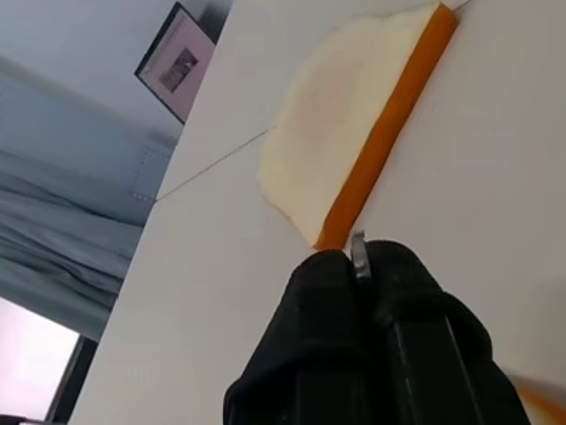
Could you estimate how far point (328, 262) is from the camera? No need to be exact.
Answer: 9 centimetres
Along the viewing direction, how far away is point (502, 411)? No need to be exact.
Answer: 6 centimetres
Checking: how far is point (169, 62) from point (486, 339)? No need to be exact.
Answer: 107 centimetres
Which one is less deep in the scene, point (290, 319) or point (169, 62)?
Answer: point (290, 319)
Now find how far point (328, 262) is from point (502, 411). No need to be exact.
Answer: 3 centimetres
